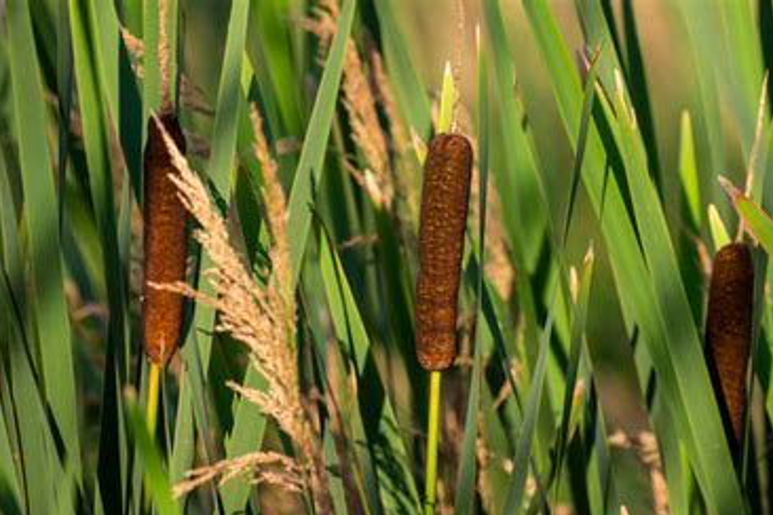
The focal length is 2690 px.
Test: the cattail spike @ (161, 241) width greater than 0.045 feet?
Yes
What's the distance to the cattail plant @ (442, 277) from the camera position? Roughly is fine.
About 5 feet
